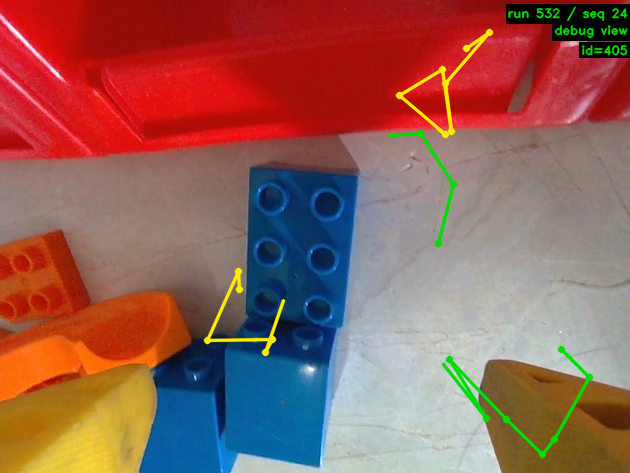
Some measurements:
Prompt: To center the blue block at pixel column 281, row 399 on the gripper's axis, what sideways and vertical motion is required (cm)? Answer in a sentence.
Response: Translate 1.0 cm to the left and 2.3 cm down.

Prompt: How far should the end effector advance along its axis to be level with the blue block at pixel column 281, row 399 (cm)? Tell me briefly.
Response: 1.6 cm along the approach axis.

